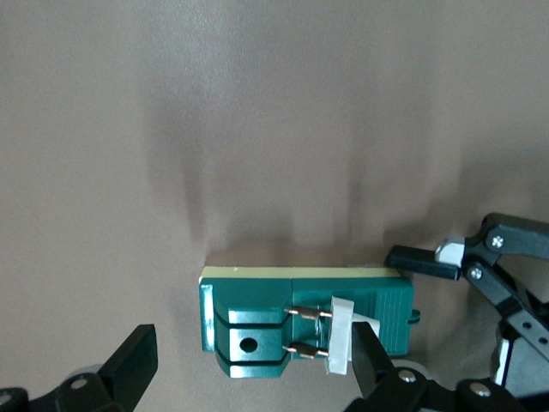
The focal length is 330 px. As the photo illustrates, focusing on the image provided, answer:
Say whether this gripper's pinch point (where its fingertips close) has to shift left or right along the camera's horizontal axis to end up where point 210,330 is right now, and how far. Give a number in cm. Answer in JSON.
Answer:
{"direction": "left", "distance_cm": 2.5}

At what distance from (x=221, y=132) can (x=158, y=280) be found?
9.8 centimetres

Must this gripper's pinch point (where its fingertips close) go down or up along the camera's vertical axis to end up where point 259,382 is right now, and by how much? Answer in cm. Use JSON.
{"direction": "down", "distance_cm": 5.7}

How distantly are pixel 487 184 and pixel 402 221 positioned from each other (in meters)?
0.05

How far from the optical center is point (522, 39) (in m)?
0.18

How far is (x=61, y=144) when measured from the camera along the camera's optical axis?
0.18m

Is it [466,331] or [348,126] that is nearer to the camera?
[348,126]

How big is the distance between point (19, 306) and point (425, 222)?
0.26m

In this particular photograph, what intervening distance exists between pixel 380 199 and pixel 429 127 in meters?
0.05

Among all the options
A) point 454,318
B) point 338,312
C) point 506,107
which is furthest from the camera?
point 454,318

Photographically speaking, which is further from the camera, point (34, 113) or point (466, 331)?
point (466, 331)

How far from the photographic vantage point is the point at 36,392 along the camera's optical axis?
0.722 ft

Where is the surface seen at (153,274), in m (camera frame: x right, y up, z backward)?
(-0.075, -0.041, -0.203)

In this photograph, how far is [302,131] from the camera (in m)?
0.19

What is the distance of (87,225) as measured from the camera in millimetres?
196

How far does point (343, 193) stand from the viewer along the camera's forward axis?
0.19m

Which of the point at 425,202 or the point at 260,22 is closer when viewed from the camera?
the point at 260,22

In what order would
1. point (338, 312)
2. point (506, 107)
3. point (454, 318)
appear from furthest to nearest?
point (454, 318)
point (506, 107)
point (338, 312)

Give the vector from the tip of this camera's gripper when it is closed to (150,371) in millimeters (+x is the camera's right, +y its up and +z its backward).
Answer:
(-43, -10, 23)

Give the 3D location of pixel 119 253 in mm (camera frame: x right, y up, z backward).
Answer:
(-95, -28, -200)

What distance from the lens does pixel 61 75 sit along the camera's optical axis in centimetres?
17.7

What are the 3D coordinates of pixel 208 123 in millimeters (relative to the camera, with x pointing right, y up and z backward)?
(-38, 47, -184)

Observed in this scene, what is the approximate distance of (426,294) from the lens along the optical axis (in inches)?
8.26

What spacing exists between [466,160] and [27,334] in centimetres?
29.3

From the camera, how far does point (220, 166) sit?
18.9cm

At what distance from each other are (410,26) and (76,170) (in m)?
0.20

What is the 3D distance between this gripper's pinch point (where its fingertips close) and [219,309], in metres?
0.02
